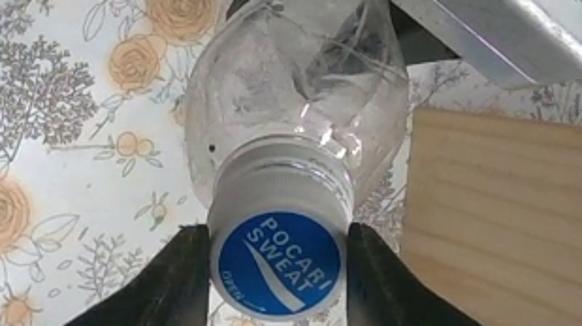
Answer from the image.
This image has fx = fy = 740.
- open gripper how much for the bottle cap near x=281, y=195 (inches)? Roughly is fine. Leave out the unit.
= 1
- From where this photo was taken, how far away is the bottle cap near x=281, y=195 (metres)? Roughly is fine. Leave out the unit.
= 0.15
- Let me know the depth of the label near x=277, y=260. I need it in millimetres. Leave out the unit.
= 146
